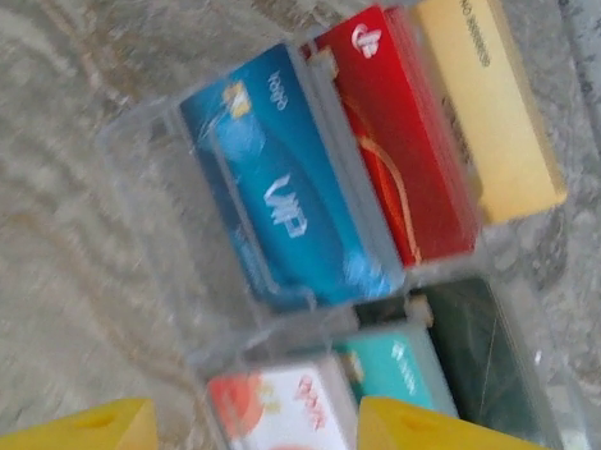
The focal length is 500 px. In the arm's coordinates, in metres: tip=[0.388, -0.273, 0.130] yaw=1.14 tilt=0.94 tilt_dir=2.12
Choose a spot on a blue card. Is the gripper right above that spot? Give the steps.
Blue card: pixel (252, 125)
Going straight down, the gripper lands at: (70, 404)
Gap right in the picture: about 0.039 m
Gap up in the picture: about 0.097 m
Picture right, in the arm's axes = (cos(yaw), sin(yaw)) = (cos(1.14), sin(1.14)) = (0.418, 0.909)
Picture up, in the arm's axes = (-sin(yaw), cos(yaw)) = (-0.909, 0.418)
Move = gap right * picture right + gap up * picture up = 0.039 * (0.418, 0.909) + 0.097 * (-0.909, 0.418) = (-0.072, 0.076) m
Goal = tip + move = (0.388, -0.273) + (-0.072, 0.076) = (0.316, -0.197) m
Distance to move = sqrt((-0.072)^2 + 0.076^2) = 0.105 m
Lined up (within 0.02 m)? 0.105 >= 0.02, so no
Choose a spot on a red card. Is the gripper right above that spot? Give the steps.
Red card: pixel (398, 120)
Going straight down, the gripper lands at: (70, 404)
Gap right in the picture: about 0.073 m
Gap up in the picture: about 0.094 m
Picture right, in the arm's axes = (cos(yaw), sin(yaw)) = (cos(1.14), sin(1.14)) = (0.418, 0.909)
Picture up, in the arm's axes = (-sin(yaw), cos(yaw)) = (-0.909, 0.418)
Move = gap right * picture right + gap up * picture up = 0.073 * (0.418, 0.909) + 0.094 * (-0.909, 0.418) = (-0.055, 0.106) m
Goal = tip + move = (0.388, -0.273) + (-0.055, 0.106) = (0.333, -0.167) m
Distance to move = sqrt((-0.055)^2 + 0.106^2) = 0.119 m
Lined up (within 0.02 m)? 0.119 >= 0.02, so no
